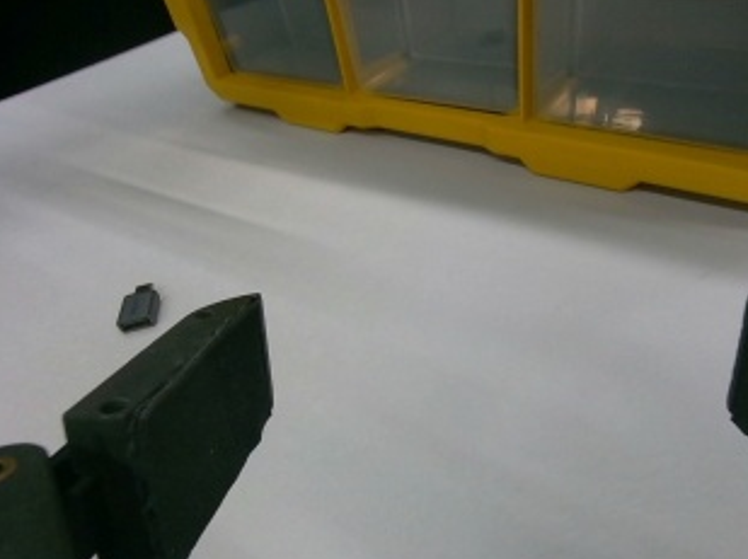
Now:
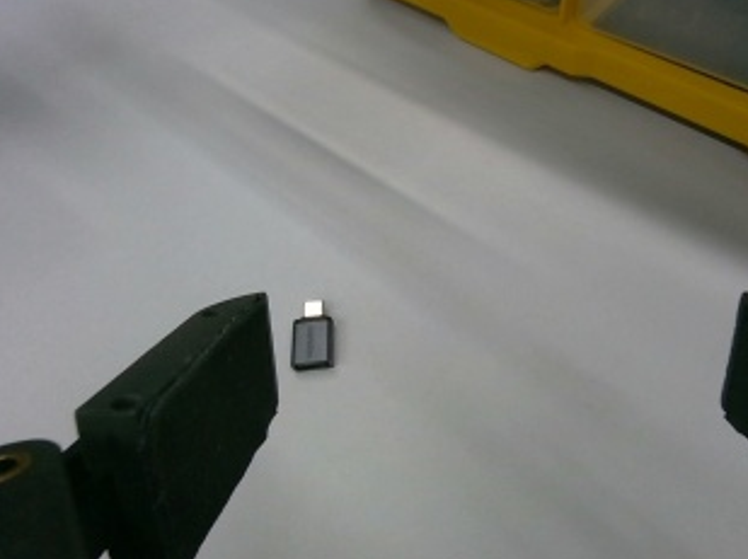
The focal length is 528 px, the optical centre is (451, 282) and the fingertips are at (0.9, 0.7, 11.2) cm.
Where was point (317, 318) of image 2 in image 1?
[143, 291]
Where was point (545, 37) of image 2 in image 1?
[340, 104]
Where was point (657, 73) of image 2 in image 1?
[413, 111]
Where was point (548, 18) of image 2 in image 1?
[339, 92]
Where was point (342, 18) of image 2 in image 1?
[201, 123]
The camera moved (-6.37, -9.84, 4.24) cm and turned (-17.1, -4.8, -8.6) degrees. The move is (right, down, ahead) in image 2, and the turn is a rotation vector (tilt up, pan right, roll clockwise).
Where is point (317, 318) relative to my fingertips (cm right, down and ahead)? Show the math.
In image 1: (143, 291)
Lens distortion: small
Corrected for the turn = (143, 291) rotated by (17.1, 4.8, 8.6) degrees = (199, 89)
Shift in y = 89 - 318 = -229 px
Pixels from centre = 89 - 282 = -193 px
Depth = (focal length · move down - pixels from centre · move ahead) / shift = (528 · (-9.84) - (-193) · 4.24) / (-229) = (-5195.52 - (-818.32)) / (-229) = -4377.2 / (-229) = 19.1 cm
Right of the camera = (x - centre x) · depth / focal length = (317 - 451) · 19.1 / 528 = -4.8 cm
Down from the camera = (y - centre y) · depth / focal length = (318 - 282) · 19.1 / 528 = 1.3 cm
From the fingertips = (right, down, depth) - fingertips = (-4.8, 1.3, 19.1) - (0.9, 0.7, 11.2) = (-5.7, 0.6, 7.9) cm
Between the fingers? no
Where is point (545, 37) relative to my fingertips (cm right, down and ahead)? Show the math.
In image 1: (340, 104)
Lens distortion: small
Corrected for the turn = (340, 104) rotated by (17.1, 4.8, 8.6) degrees = (416, -108)
Shift in y = -108 - 37 = -145 px
Pixels from centre = -108 - 282 = -390 px
Depth = (focal length · move down - pixels from centre · move ahead) / shift = (528 · (-9.84) - (-390) · 4.24) / (-145) = (-5195.52 - (-1653.6)) / (-145) = -3541.92 / (-145) = 24.4 cm
Right of the camera = (x - centre x) · depth / focal length = (545 - 451) · 24.4 / 528 = 4.3 cm
Down from the camera = (y - centre y) · depth / focal length = (37 - 282) · 24.4 / 528 = -11.3 cm
From the fingertips = (right, down, depth) - fingertips = (4.3, -11.3, 24.4) - (0.9, 0.7, 11.2) = (3.4, -12.0, 13.2) cm
Between the fingers? no
